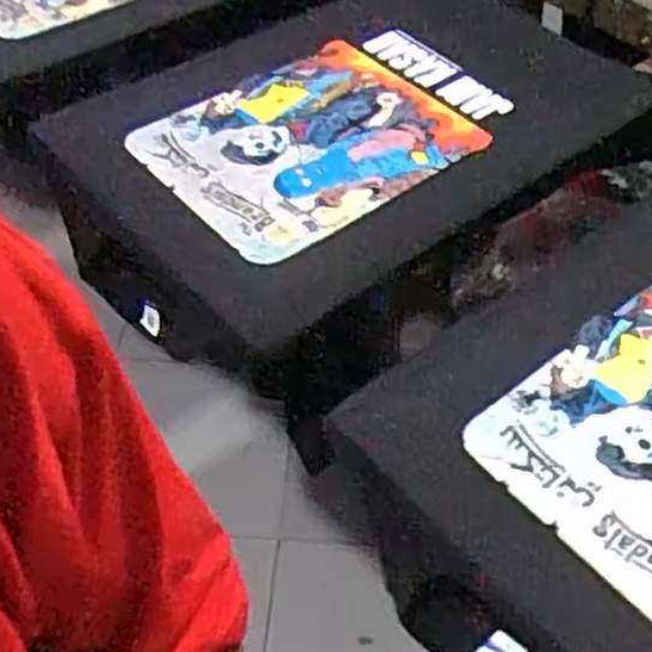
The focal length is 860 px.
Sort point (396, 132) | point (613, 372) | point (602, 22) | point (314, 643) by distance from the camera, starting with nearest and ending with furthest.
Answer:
1. point (613, 372)
2. point (396, 132)
3. point (602, 22)
4. point (314, 643)

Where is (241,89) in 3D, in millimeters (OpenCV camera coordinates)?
(-93, -259, 945)

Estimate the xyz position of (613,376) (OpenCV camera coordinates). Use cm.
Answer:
(23.6, 4.1, 70.5)

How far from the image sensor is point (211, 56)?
3.257ft

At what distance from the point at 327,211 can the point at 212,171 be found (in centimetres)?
13.2

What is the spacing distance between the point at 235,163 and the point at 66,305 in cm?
63.6

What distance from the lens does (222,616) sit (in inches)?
15.01

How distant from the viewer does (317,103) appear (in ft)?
3.091

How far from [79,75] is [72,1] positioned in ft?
0.558

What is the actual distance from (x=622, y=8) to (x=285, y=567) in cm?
100.6

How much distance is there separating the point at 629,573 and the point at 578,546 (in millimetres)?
38

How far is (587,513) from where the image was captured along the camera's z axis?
0.625 m

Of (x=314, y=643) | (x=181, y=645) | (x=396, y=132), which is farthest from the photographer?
(x=314, y=643)

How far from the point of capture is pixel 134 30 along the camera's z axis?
40.79 inches

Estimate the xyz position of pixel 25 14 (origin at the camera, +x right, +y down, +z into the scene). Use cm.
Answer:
(-35.8, -37.1, 103.4)

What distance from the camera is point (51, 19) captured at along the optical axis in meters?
1.030

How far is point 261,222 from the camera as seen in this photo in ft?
2.679

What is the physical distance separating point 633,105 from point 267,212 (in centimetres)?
52.7

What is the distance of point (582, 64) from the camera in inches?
42.32

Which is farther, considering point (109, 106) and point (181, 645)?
point (109, 106)

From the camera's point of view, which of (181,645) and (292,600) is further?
(292,600)

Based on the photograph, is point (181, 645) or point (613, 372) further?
point (613, 372)

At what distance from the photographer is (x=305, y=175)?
2.827ft
